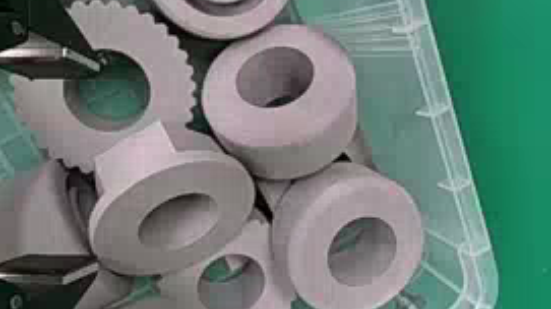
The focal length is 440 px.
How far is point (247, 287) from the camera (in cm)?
34.8
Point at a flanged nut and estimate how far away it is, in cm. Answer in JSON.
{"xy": [175, 188], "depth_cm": 23.8}
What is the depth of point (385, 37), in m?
0.239
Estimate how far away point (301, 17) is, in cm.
32.2
